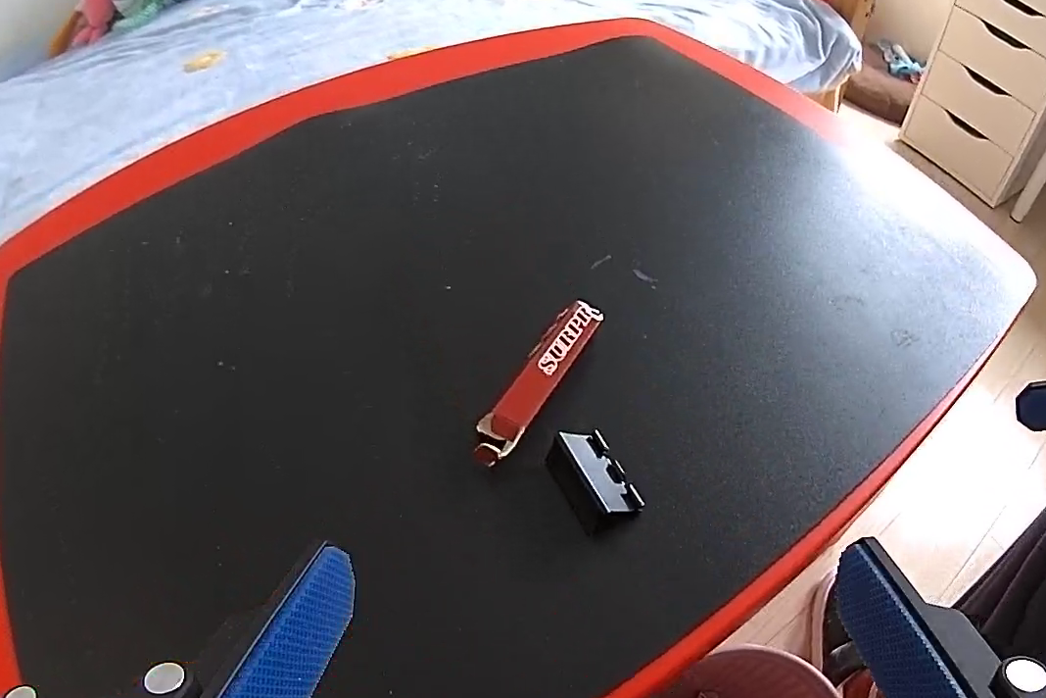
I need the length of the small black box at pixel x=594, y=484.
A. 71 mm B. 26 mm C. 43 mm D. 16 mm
C
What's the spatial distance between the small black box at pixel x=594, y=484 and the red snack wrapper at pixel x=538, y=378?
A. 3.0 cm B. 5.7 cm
B
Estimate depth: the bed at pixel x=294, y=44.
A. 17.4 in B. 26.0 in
B
